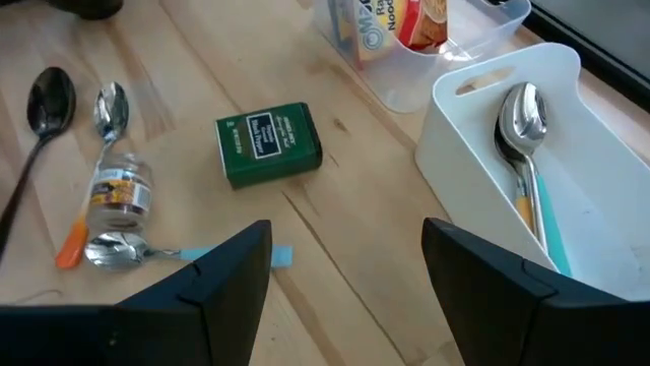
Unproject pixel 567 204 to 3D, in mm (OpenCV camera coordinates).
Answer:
(210, 19, 283)

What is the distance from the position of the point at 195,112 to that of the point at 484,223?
0.274m

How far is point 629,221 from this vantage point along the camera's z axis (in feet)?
0.885

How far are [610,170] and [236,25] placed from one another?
15.75 inches

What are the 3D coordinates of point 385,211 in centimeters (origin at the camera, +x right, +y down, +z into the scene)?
(5.2, 2.5, 28.0)

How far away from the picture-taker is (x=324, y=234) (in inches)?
10.63

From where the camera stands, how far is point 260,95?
337 millimetres

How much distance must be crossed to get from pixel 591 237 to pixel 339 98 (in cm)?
25.2

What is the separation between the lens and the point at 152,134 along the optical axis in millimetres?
311

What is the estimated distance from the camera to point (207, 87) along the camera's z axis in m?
0.341

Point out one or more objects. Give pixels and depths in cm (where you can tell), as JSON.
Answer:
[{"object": "white bin", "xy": [569, 234], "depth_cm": 27.1}, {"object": "blue-handled spoon", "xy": [133, 250], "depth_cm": 24.7}, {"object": "small jar", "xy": [120, 191], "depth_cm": 24.1}, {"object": "green box", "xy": [268, 144], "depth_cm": 27.2}, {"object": "clear tub", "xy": [407, 86]}]

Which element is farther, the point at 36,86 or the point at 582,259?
the point at 36,86

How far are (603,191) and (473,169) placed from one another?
156mm

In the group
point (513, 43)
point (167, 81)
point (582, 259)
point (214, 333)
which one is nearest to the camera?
point (214, 333)

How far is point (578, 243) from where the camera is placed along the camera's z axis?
0.267 m

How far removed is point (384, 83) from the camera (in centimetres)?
32.0

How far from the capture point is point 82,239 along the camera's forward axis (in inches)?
10.23

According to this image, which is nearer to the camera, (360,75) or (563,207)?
(563,207)
